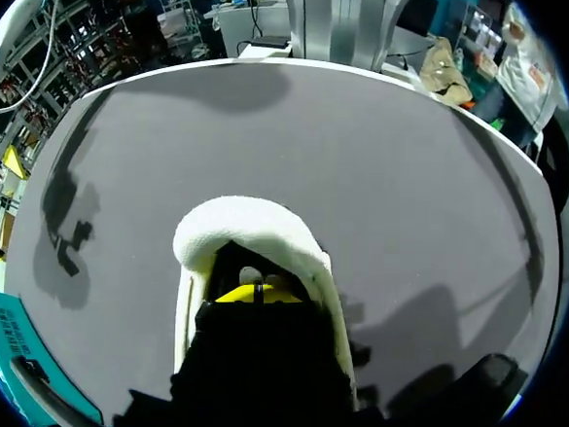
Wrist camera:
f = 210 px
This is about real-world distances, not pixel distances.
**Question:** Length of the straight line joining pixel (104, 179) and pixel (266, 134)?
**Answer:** 24.0 cm

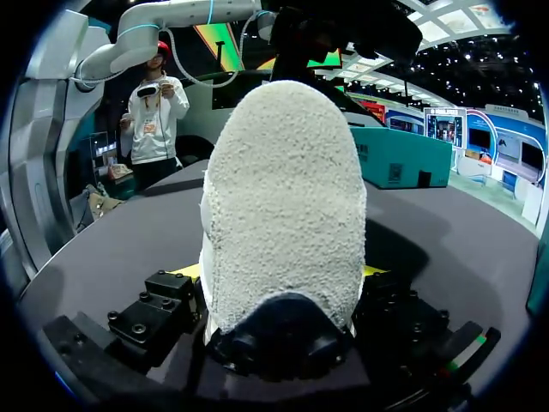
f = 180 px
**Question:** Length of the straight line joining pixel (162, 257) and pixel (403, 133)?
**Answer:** 49.1 cm

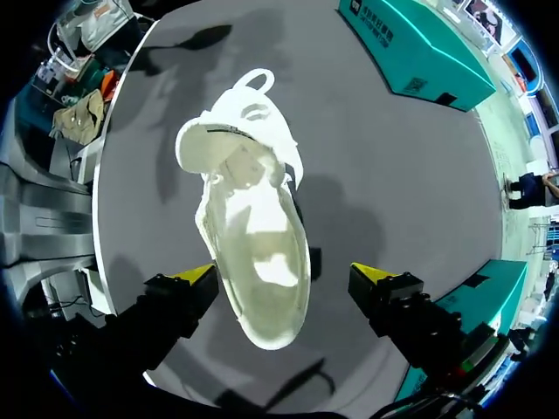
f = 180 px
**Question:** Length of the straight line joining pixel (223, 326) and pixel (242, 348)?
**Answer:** 4.9 cm

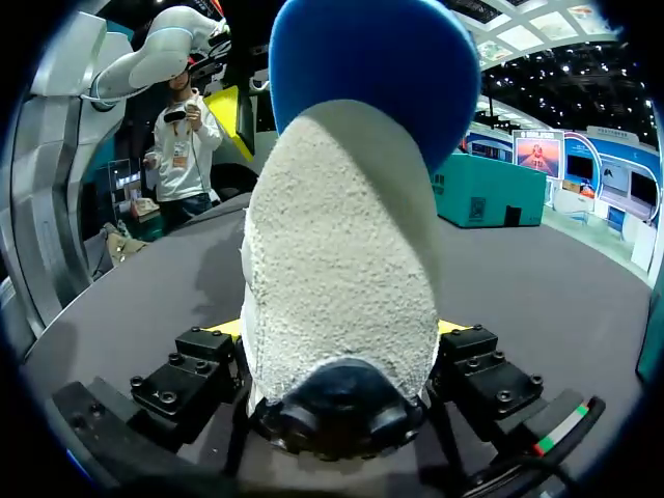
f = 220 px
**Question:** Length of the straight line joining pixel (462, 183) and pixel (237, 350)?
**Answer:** 42.2 cm

